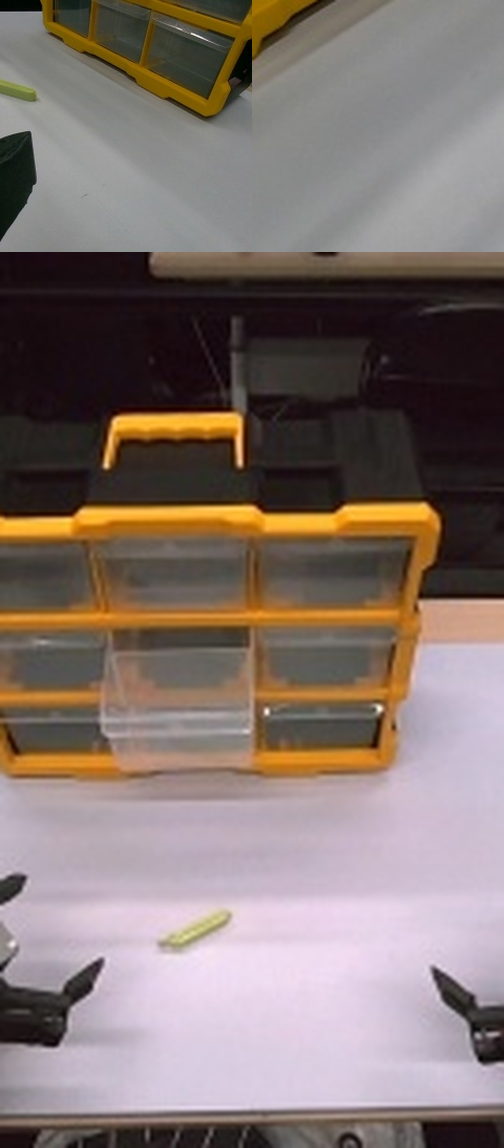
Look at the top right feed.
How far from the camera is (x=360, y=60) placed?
24.4 centimetres

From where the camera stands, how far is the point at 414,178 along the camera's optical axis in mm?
180

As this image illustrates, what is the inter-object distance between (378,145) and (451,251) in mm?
61

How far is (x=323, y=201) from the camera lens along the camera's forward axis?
182 millimetres

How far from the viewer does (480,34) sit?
238mm

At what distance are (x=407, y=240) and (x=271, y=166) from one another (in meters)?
0.075

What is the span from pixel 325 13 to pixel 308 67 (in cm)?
5.4

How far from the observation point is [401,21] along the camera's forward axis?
0.860ft

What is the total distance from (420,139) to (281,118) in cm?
7.3

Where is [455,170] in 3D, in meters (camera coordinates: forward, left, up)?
(0.178, -0.031, -0.018)

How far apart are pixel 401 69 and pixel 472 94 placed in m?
0.042

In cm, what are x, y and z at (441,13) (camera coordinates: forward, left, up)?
(26.0, -3.7, 6.5)

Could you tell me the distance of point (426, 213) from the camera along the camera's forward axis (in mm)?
167

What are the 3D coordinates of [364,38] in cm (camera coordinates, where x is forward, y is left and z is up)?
(25.9, 0.7, 5.0)

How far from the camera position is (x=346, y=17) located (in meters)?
0.279

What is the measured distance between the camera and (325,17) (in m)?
0.284

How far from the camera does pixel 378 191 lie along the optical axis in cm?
18.0
